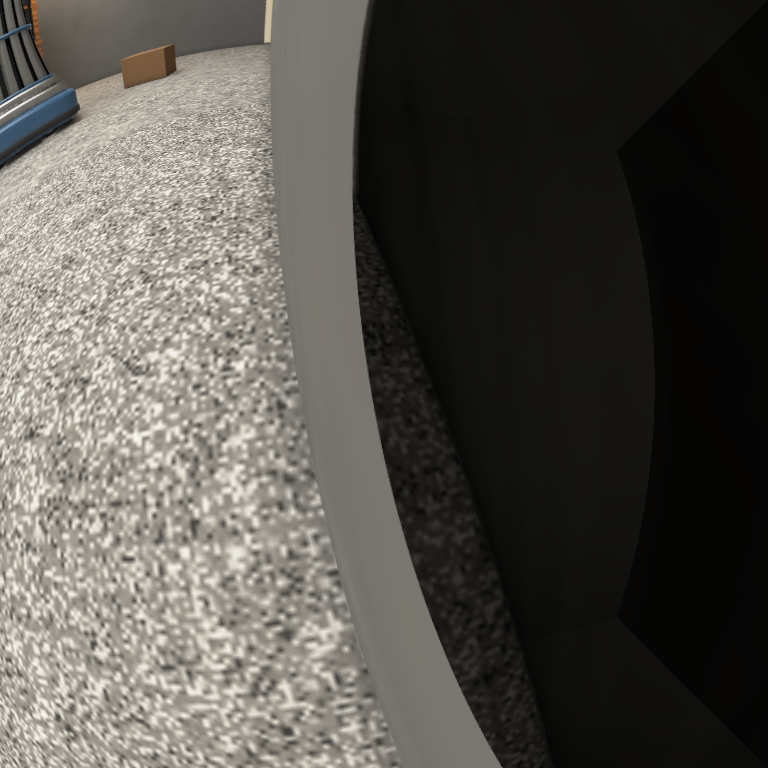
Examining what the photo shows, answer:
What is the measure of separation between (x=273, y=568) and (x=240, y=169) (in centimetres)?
49.3

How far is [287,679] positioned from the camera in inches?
5.72

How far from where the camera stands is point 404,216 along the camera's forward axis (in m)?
0.257

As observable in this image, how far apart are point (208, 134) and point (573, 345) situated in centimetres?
70.4

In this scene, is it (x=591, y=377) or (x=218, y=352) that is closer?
(x=591, y=377)

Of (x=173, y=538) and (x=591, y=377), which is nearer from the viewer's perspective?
(x=591, y=377)

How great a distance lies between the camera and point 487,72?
117mm

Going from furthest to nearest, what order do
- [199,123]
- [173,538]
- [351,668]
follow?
1. [199,123]
2. [173,538]
3. [351,668]

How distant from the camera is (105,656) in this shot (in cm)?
12.1

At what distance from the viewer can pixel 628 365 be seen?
96 mm

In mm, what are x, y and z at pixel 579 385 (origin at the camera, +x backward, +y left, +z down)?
(-120, -77, 1)

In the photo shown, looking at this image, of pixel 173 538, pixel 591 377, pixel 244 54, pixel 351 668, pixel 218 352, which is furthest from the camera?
pixel 244 54

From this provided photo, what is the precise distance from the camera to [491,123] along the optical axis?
0.426ft

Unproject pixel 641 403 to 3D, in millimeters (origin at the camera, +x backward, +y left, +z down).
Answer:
(-92, -86, 6)

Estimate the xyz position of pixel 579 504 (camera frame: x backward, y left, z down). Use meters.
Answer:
(-0.125, -0.084, 0.052)

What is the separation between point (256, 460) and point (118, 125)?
1.007 metres

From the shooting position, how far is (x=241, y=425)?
0.223 m

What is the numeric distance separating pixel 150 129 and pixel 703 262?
3.027 feet

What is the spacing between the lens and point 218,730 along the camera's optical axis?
0.116 meters

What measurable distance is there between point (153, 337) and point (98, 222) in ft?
0.883

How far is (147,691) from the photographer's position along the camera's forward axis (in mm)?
117

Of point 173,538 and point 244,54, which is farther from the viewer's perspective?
point 244,54

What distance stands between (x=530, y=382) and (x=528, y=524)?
0.078 meters
